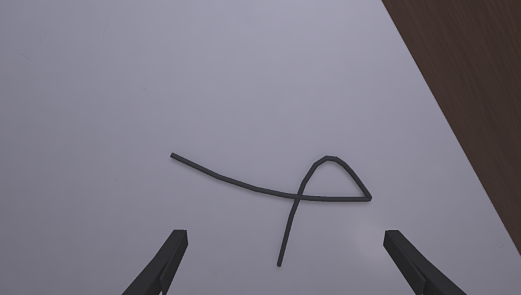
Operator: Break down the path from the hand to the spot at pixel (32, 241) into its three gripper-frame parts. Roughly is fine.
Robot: left by 296 mm / down by 115 mm / forward by 137 mm
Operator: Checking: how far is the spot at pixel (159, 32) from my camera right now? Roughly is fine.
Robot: around 236 mm
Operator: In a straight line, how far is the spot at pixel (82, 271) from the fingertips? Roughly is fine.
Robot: around 317 mm
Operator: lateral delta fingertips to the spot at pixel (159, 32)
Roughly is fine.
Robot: left by 113 mm
